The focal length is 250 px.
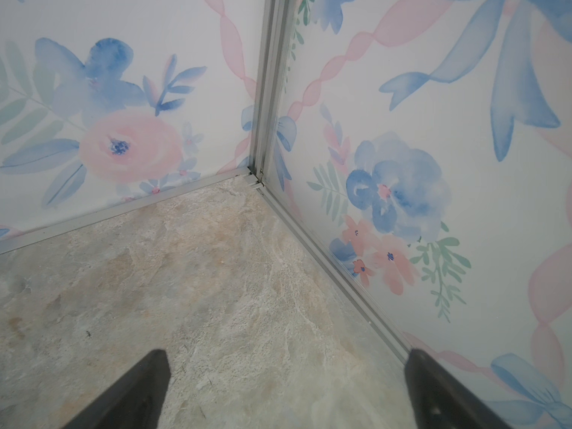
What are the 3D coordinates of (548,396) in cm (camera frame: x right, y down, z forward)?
(29.9, 19.2, 27.9)

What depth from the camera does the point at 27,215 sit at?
0.335m

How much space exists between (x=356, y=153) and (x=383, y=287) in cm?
21.8

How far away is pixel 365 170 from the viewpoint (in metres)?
0.386

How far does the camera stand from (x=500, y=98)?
237 millimetres

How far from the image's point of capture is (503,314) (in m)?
0.292

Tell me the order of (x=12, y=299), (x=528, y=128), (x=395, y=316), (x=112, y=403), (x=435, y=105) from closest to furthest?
(x=112, y=403) → (x=528, y=128) → (x=435, y=105) → (x=12, y=299) → (x=395, y=316)

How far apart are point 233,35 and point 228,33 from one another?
0.033 feet

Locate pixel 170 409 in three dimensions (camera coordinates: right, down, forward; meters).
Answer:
(-0.126, 0.199, 0.275)

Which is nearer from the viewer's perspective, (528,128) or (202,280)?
(528,128)

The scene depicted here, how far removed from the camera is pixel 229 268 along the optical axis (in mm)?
402

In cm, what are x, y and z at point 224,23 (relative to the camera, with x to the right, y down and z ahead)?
(-8.5, -24.7, 35.7)

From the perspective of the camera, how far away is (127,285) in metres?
0.355

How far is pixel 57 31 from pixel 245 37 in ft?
0.746

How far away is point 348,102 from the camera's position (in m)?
0.371

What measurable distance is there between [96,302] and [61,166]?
17.1 cm

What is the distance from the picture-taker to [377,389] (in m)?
0.329

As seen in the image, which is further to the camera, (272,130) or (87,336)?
(272,130)

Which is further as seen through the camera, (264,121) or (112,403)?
(264,121)

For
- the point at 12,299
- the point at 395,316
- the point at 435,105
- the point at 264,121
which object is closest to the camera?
the point at 435,105

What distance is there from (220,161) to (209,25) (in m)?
0.217

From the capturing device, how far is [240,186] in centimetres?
53.6

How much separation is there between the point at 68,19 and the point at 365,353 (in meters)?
0.502
